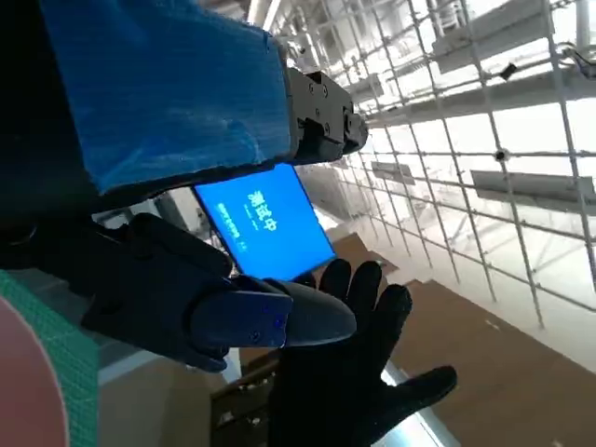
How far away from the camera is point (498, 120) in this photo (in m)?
2.949

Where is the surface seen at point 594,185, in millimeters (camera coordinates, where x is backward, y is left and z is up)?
(-2449, -2018, 272)

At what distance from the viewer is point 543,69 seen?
2423mm

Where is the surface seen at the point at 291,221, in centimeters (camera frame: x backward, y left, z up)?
(-127.1, 2.0, 1.6)

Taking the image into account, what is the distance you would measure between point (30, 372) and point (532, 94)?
10.209 feet

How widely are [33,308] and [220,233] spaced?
2.603 ft

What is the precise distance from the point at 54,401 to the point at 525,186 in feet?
11.213

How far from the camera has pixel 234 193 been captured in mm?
1245

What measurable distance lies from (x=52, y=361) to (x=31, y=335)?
0.193 m

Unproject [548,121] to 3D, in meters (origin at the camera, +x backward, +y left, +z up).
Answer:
(-2.559, -1.785, 0.739)

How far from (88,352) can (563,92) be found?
2.922 m

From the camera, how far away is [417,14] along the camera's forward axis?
10.736ft

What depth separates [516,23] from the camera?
242.5 cm

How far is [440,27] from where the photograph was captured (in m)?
3.067

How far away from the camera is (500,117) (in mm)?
2918

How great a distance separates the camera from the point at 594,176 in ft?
7.964

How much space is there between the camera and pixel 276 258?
125.2 centimetres

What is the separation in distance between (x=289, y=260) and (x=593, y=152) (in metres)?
2.322
